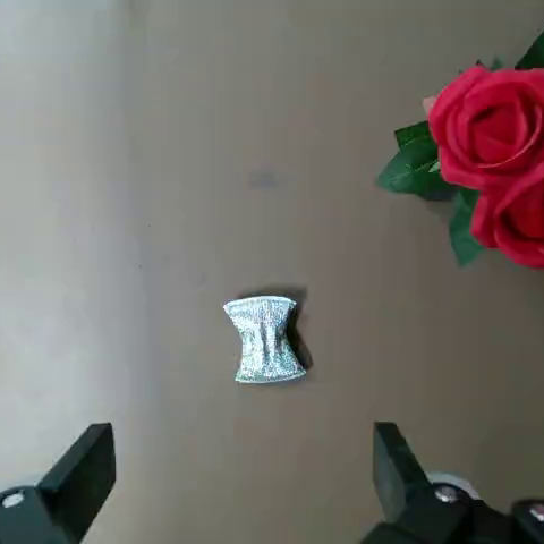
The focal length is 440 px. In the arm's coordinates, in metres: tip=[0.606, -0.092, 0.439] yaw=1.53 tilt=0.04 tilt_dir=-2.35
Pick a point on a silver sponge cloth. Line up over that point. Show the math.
Silver sponge cloth: pixel (268, 362)
Spot straight below the gripper: (275, 286)
Gap right in the picture: about -0.011 m
Gap up in the picture: about -0.099 m
Picture right, in the arm's axes = (cos(yaw), sin(yaw)) = (cos(1.53), sin(1.53)) = (0.041, 0.999)
Picture up, in the arm's axes = (-sin(yaw), cos(yaw)) = (-0.999, 0.041)
Move = gap right * picture right + gap up * picture up = -0.011 * (0.041, 0.999) + (-0.099) * (-0.999, 0.041) = (0.098, -0.015) m
New position = tip + move = (0.606, -0.092) + (0.098, -0.015) = (0.704, -0.107) m
Length of the move = sqrt(0.098^2 + (-0.015)^2) = 0.099 m
Lined up already (within 0.02 m)? 0.099 >= 0.02, so no
